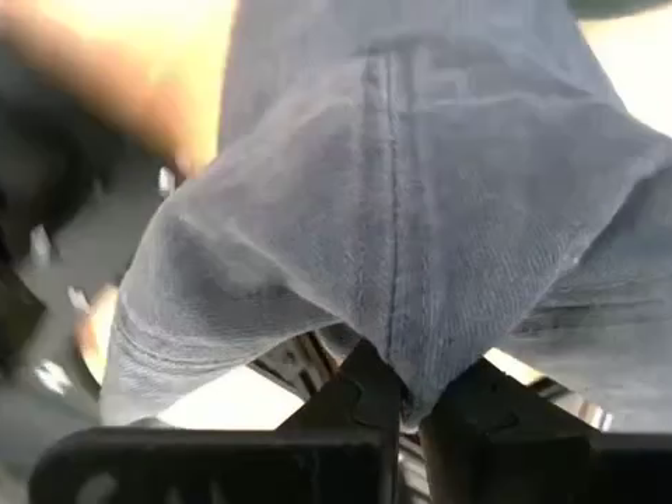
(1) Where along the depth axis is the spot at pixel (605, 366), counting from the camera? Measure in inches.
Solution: 4.2 inches.
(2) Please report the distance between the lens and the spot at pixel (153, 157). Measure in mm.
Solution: 243 millimetres.
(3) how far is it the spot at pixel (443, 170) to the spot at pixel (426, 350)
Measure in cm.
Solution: 3.4 centimetres.
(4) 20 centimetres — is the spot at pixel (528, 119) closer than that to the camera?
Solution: Yes.
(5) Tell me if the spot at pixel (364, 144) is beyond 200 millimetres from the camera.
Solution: No.
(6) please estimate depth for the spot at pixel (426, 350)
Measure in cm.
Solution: 7.8 centimetres.
